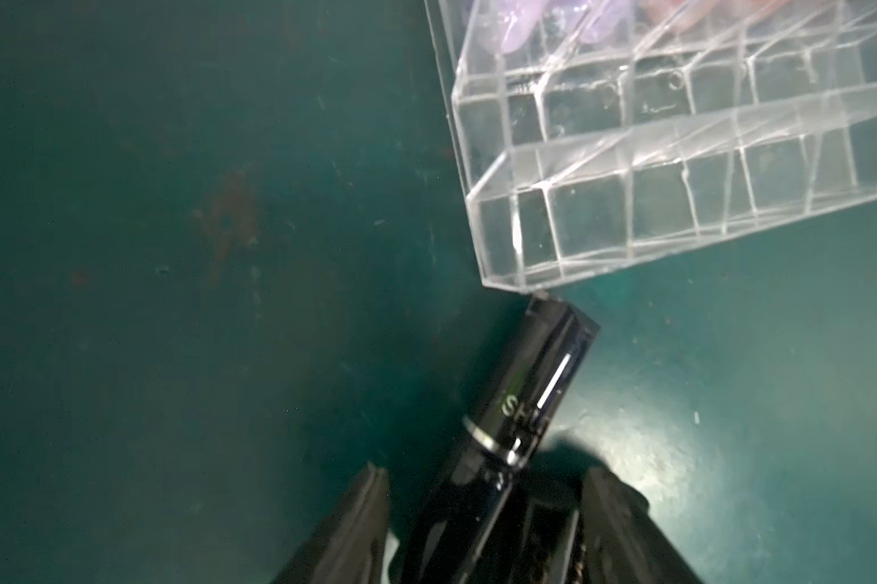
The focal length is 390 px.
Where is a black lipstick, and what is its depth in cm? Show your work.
Position in the image: (506, 424)
Edges: (457, 440), (519, 472)
Size in pixels = sqrt((519 - 457)^2 + (472 - 440)^2) = 70 px
Physical size ≈ 1.6 cm
Distance = focal length * physical size / size in pixels = 390 * 1.6 / 70 = 8.9 cm
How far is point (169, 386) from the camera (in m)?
0.090
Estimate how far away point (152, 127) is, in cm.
8.8
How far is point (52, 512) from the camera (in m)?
0.085
